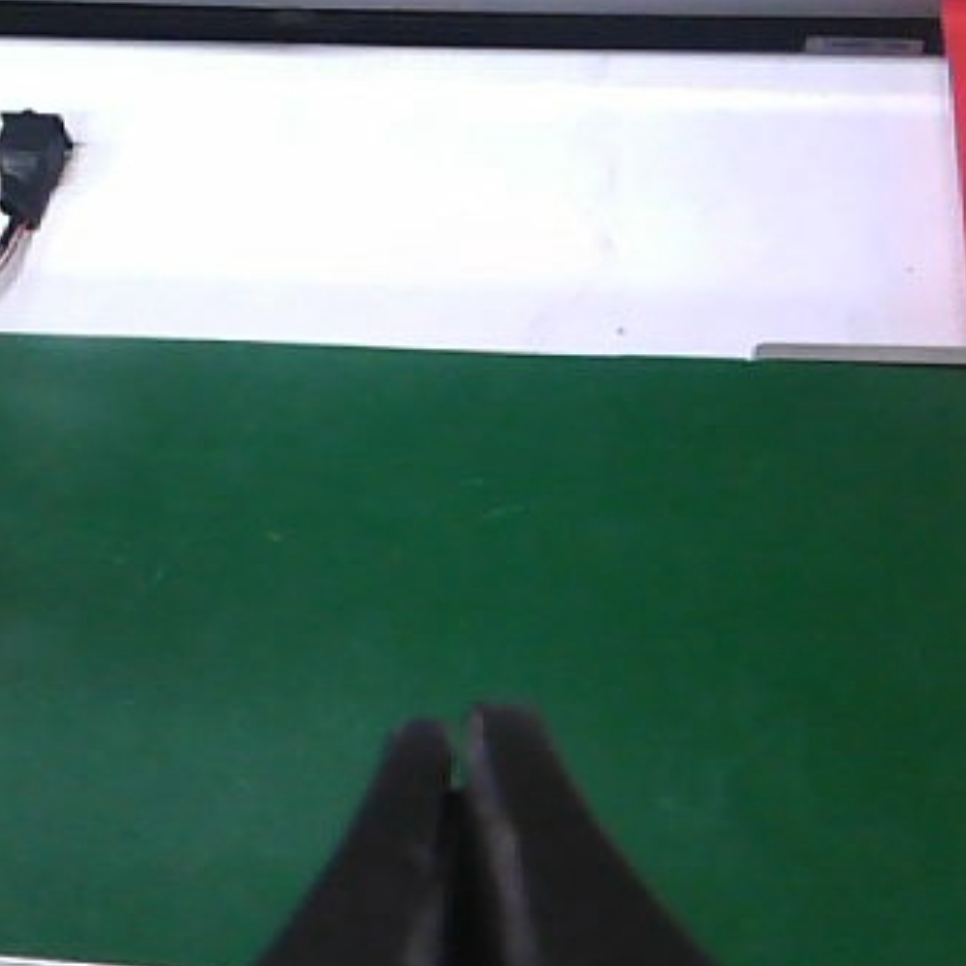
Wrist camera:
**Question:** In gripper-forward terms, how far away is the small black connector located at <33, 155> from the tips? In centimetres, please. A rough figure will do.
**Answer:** 37 cm.

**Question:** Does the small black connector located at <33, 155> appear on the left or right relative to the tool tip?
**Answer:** Left.

